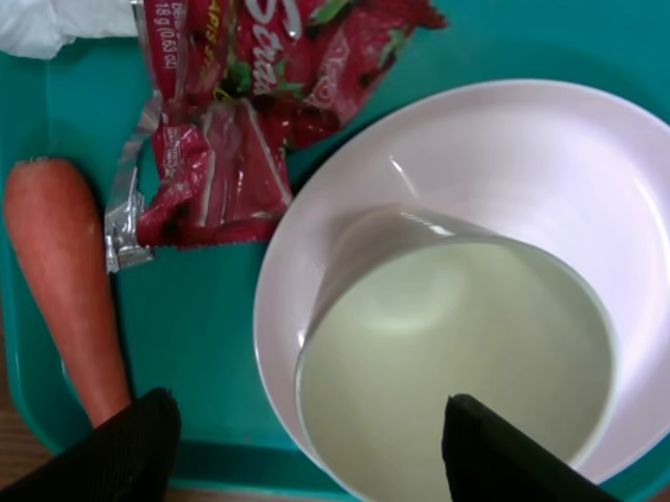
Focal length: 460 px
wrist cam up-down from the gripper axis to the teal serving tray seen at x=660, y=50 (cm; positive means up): 6.6
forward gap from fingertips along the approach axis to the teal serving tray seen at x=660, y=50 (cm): 11.1
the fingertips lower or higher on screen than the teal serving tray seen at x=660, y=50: lower
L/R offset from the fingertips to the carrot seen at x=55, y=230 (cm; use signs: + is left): 9.4
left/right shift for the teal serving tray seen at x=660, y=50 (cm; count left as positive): -12.9
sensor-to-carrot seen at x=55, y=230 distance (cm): 16.6
